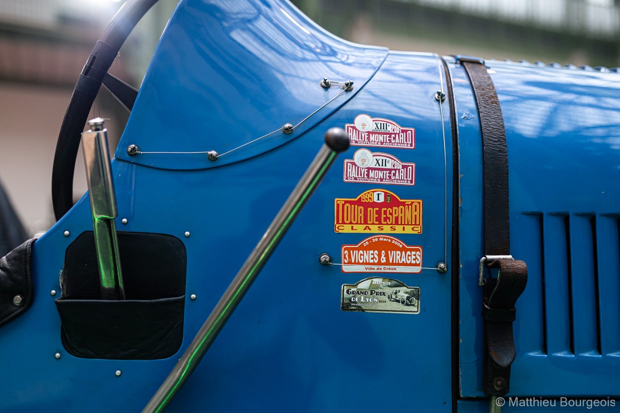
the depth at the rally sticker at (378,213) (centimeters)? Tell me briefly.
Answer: The distance between the lens and the rally sticker at (378,213) is 83.4 cm.
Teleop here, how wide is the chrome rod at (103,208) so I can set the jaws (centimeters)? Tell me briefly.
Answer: Width-wise, the chrome rod at (103,208) comes in at 2.9 cm.
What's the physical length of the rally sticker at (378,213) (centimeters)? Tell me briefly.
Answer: The true length of the rally sticker at (378,213), not its pixel size, is 11.3 cm.
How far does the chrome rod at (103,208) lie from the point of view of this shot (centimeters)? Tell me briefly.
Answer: The chrome rod at (103,208) is at a depth of 73.4 cm.
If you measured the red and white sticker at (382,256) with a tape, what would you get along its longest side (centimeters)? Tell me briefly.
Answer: The estimated length of the red and white sticker at (382,256) is 10.3 cm.
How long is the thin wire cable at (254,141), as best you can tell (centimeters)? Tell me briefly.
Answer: In real life, the thin wire cable at (254,141) is about 28.0 cm long.
